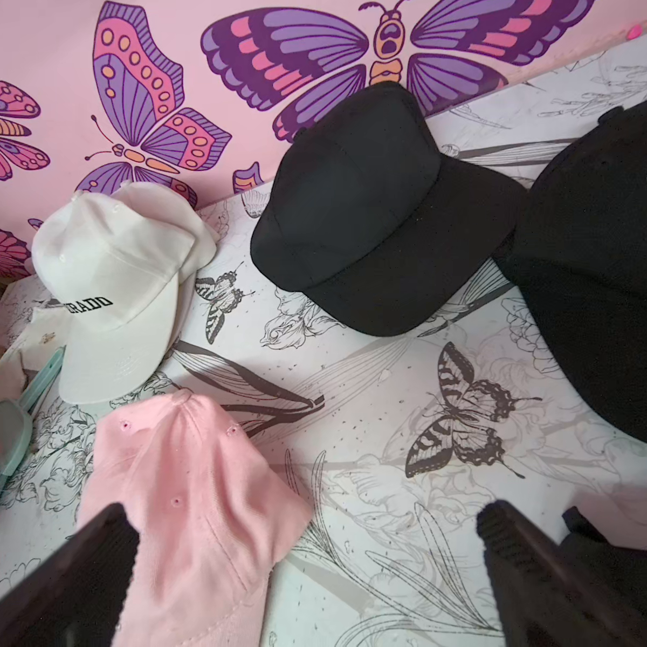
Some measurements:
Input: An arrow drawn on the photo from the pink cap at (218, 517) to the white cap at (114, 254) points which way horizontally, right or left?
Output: left
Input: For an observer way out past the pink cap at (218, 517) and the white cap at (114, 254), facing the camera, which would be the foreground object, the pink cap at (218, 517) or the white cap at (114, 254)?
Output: the white cap
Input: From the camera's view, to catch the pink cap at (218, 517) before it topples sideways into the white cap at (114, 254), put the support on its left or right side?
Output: left
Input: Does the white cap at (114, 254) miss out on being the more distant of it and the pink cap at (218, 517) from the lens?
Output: no
